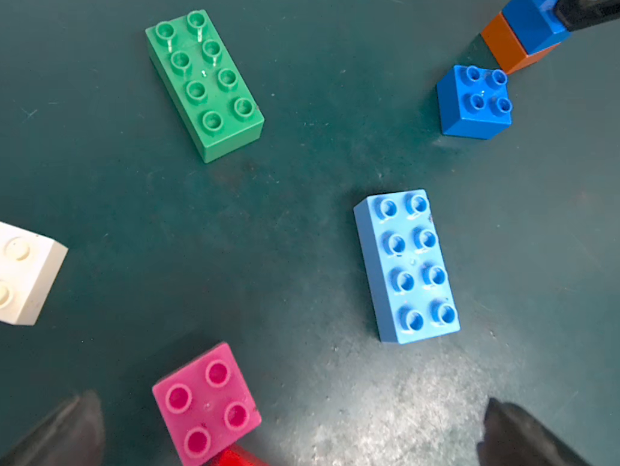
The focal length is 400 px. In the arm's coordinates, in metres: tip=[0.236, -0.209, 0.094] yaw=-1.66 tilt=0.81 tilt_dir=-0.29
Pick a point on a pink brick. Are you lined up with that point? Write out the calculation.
Pink brick: pixel (204, 398)
Spot straight below the gripper: (253, 391)
Offset right in the image ≈ -0.021 m
Offset up in the image ≈ -0.001 m
Image right, in the arm's axes = (cos(yaw), sin(yaw)) = (cos(-1.66), sin(-1.66)) = (-0.089, -0.996)
Image up, in the arm's axes = (-sin(yaw), cos(yaw)) = (0.996, -0.089)
Move = offset right × image right + offset up × image up = -0.021 × (-0.089, -0.996) + (-0.001) × (0.996, -0.089) = (0.001, 0.021) m
Target = tip + move = (0.236, -0.209) + (0.001, 0.021) = (0.237, -0.188) m
Length of the move = √(0.001² + 0.021²) = 0.021 m
Lined up (within 0.02 m)? 0.021 ≥ 0.02, so no
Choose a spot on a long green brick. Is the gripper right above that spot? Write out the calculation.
Long green brick: pixel (220, 113)
Spot straight below the gripper: (253, 391)
Offset right in the image ≈ -0.021 m
Offset up in the image ≈ 0.112 m
Image right, in the arm's axes = (cos(yaw), sin(yaw)) = (cos(-1.66), sin(-1.66)) = (-0.089, -0.996)
Image up, in the arm's axes = (-sin(yaw), cos(yaw)) = (0.996, -0.089)
Move = offset right × image right + offset up × image up = -0.021 × (-0.089, -0.996) + 0.112 × (0.996, -0.089) = (0.113, 0.011) m
Target = tip + move = (0.236, -0.209) + (0.113, 0.011) = (0.349, -0.198) m
Length of the move = √(0.113² + 0.011²) = 0.114 m
Lined up (within 0.02 m)? 0.114 ≥ 0.02, so no
